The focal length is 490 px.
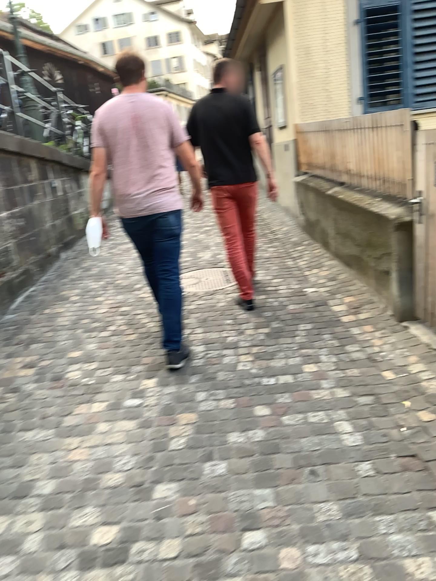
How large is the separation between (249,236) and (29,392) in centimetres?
196

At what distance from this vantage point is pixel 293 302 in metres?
3.85

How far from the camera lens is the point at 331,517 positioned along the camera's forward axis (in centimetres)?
178

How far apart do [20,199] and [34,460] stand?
323cm

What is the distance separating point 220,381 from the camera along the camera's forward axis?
2787 mm

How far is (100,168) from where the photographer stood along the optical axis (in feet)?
9.45

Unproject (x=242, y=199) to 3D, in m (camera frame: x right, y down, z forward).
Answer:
(0.18, -0.68, 3.68)

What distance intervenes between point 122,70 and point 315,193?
8.70ft

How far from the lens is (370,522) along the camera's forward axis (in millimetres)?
1745

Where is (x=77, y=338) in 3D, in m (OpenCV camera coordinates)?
(-1.04, 0.36, 3.56)

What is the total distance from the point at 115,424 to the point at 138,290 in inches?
83.1

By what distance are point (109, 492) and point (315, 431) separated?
0.96 metres

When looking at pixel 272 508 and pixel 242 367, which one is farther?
pixel 242 367

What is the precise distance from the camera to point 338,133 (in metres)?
4.14

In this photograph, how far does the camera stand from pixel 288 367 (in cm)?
287

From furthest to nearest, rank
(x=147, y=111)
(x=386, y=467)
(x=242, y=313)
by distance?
(x=242, y=313) > (x=147, y=111) > (x=386, y=467)

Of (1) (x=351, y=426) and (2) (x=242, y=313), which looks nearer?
(1) (x=351, y=426)

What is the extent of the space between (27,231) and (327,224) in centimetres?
296

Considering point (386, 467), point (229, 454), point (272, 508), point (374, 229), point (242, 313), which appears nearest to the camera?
point (272, 508)

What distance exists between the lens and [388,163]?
10.5ft

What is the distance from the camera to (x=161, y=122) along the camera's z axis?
2.77m

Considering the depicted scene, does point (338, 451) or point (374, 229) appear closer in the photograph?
point (338, 451)

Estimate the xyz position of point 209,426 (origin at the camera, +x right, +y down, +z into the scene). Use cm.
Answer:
(-5, 68, 238)
